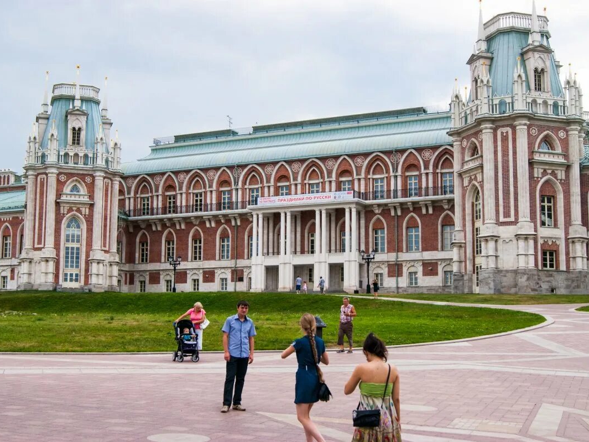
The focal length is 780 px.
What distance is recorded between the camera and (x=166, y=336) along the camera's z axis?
2758 centimetres

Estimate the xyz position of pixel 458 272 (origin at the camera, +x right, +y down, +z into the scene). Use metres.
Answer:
(11.80, 3.70, 56.24)

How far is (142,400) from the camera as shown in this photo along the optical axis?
46.1ft

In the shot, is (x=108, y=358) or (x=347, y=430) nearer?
(x=347, y=430)

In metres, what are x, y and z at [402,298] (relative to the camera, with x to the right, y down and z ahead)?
(6.82, 4.90, 49.43)

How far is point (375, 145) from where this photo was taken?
67.6m

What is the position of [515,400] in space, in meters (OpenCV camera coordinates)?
(4.07, 3.31, 14.42)

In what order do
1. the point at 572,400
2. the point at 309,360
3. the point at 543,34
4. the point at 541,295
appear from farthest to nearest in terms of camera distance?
the point at 543,34 > the point at 541,295 > the point at 572,400 > the point at 309,360

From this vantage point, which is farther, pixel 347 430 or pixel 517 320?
pixel 517 320

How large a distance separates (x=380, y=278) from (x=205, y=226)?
18.0m

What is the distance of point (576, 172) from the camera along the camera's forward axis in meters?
54.4

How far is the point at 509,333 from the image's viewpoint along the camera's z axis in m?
28.2

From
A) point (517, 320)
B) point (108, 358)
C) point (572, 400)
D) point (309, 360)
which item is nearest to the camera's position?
point (309, 360)

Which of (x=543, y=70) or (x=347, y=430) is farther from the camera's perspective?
(x=543, y=70)

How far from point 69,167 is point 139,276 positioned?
45.7 ft

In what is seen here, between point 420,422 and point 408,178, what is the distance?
180 ft

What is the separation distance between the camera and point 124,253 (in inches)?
2979

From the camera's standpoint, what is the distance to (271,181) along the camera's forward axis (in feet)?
233

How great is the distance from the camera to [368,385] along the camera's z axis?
331 inches

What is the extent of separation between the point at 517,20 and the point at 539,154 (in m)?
11.1

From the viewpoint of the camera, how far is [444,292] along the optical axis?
200ft

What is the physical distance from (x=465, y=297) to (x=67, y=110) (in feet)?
129

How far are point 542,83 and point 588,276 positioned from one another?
13964 mm
